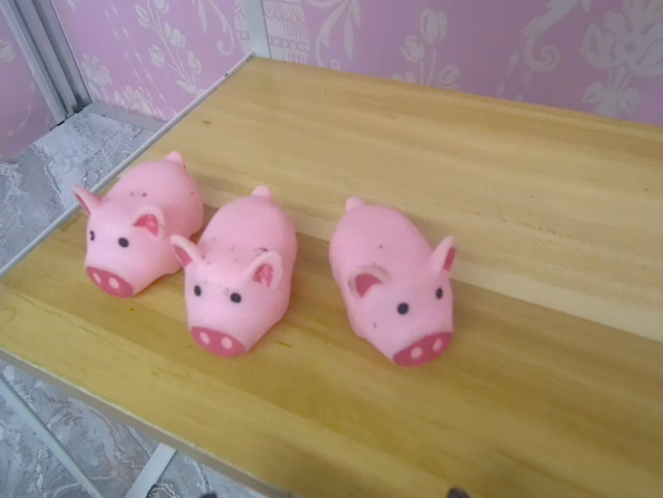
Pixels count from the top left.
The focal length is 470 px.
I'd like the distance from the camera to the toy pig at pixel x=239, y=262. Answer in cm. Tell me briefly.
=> The toy pig at pixel x=239, y=262 has a depth from the camera of 13.0 centimeters.
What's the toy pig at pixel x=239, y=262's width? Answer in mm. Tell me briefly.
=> The width across the toy pig at pixel x=239, y=262 works out to 37 millimeters.
